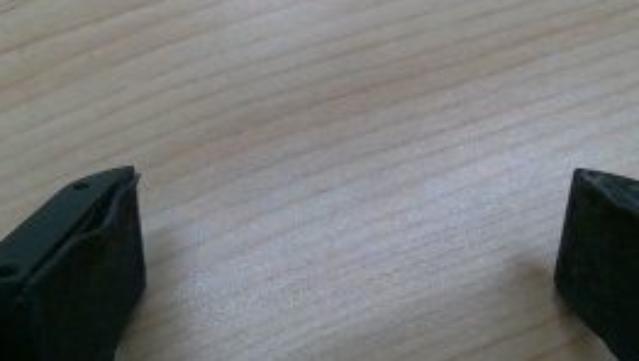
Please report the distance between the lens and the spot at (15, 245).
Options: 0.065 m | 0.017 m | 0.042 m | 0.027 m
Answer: 0.065 m
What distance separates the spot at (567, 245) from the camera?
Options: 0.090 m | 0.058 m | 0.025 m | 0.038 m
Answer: 0.090 m
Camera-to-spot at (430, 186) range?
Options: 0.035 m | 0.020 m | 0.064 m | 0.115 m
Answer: 0.115 m
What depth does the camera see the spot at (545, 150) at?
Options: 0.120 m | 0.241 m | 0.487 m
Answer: 0.120 m
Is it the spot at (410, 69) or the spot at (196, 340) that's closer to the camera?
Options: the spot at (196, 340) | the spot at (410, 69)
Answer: the spot at (196, 340)
